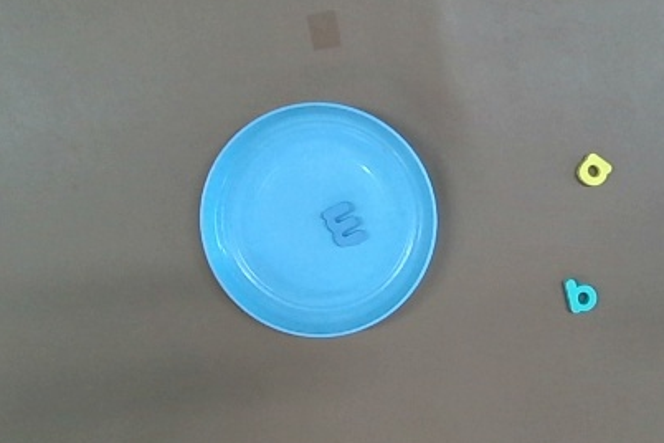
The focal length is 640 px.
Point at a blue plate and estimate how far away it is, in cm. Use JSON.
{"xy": [317, 214], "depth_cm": 55.4}
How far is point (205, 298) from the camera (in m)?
0.566
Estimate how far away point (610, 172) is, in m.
0.562
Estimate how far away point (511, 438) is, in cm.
59.3
